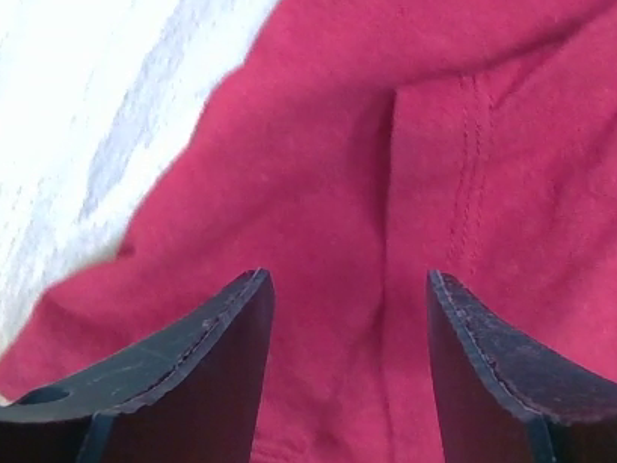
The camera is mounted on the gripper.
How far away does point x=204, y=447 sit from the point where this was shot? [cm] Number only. 9.3
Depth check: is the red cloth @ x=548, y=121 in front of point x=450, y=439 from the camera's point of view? no
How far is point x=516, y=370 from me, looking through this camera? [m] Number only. 0.081
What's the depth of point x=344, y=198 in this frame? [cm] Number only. 17.4
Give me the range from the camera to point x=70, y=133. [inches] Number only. 7.3
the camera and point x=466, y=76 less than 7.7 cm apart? no
